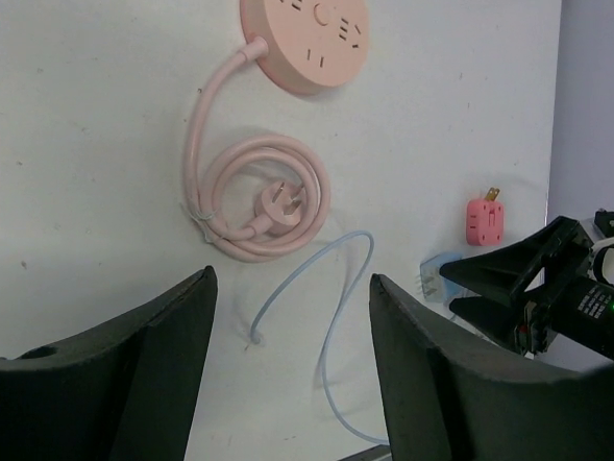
Q: Find the distance between the point at (414, 182) and the camera. I need it in cm. Number only.
A: 42
Q: For this image, determine the depth of the point at (595, 158). I need it in cm. Number only.
A: 67
Q: what is distance of the point at (453, 325) to the camera
I need it in cm. Number only.
A: 10
Q: closer one? the point at (155, 458) / the point at (388, 456)
A: point at (155, 458)
Q: Which has the lower depth value, the point at (78, 237) or the point at (359, 183)?
A: point at (78, 237)
Q: How far is it from the point at (595, 158) over to the point at (155, 458)? I need it in cm. Number only.
A: 80
Q: What is the distance between the point at (388, 456) and the point at (359, 183), measured point to point? I need it in cm. Number only.
A: 27
Q: Give the 3D distance separating the point at (453, 325) and the point at (78, 237). I need it in cm. Number only.
A: 20
